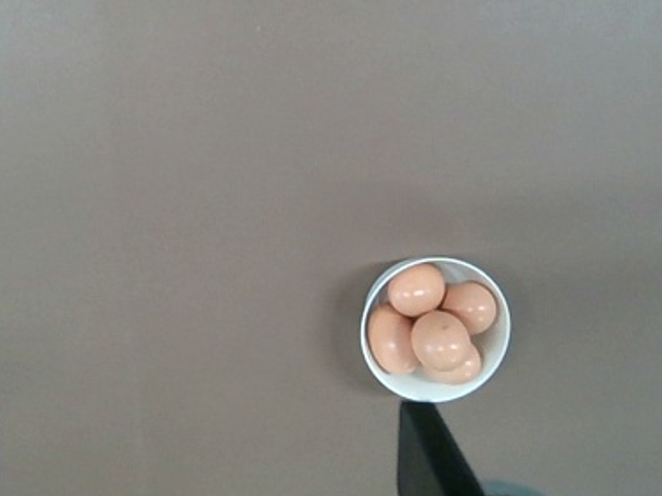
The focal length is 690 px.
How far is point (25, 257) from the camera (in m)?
0.57
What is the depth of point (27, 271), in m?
0.57
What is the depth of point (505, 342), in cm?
54.0
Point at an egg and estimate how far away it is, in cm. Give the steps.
Pixel: (415, 291)
Edges: (390, 304), (442, 278)
Size in the image = sqrt((442 - 390)^2 + (304 - 278)^2) = 58 px
Real size ≈ 4.7 cm
Distance from the camera = focal length * real size / size in the image = 690 * 4.7 / 58 = 55.9 cm
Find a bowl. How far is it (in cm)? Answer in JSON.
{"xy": [411, 385], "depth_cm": 54.4}
